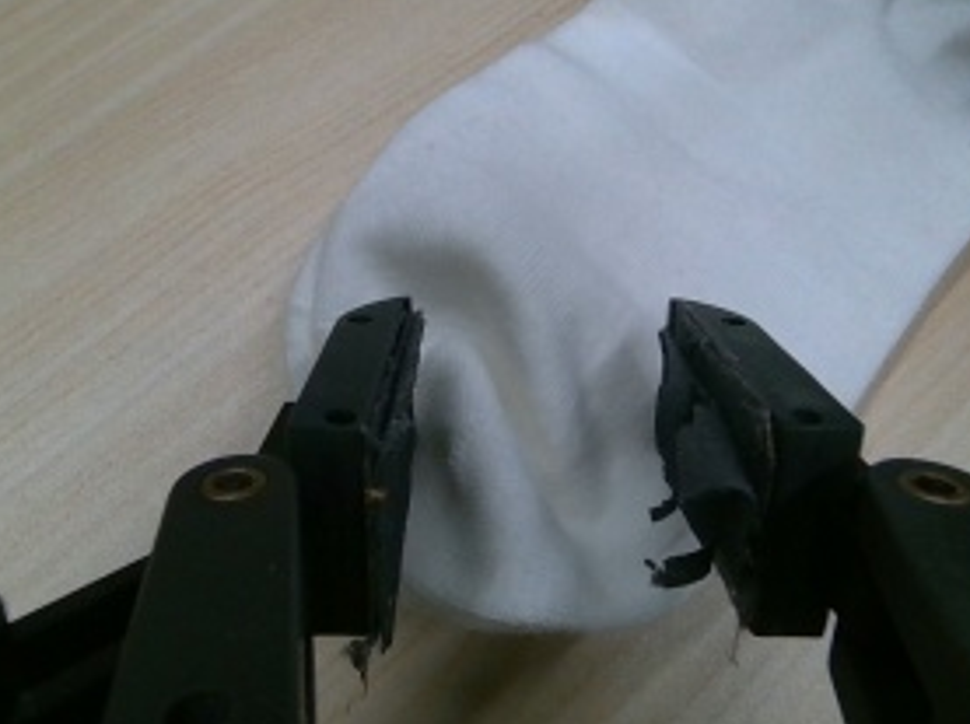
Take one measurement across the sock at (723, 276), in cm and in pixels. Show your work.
Real size ≈ 7.9 cm
Edge pixels: (491, 67), (860, 400)
Apparent size = sqrt((860 - 491)^2 + (400 - 67)^2) = 497 px
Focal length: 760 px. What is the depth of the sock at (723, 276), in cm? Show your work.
Depth = focal length * real size / apparent size = 760 * 7.9 / 497 = 12.1 cm
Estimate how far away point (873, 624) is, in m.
0.065
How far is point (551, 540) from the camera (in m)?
0.091
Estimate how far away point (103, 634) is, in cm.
6.3
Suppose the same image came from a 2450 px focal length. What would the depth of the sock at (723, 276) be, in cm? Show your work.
Depth = focal length * real size / apparent size = 2450 * 7.9 / 497 = 38.9 cm
